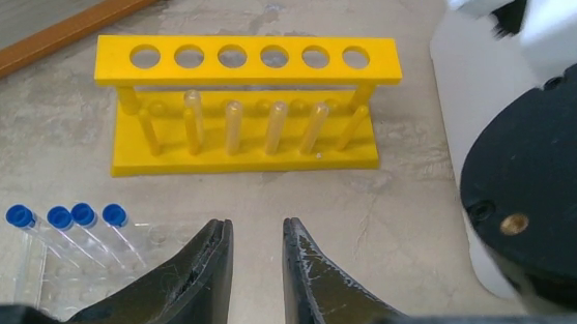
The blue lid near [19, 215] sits 200 millimeters from the gripper's fingertips.
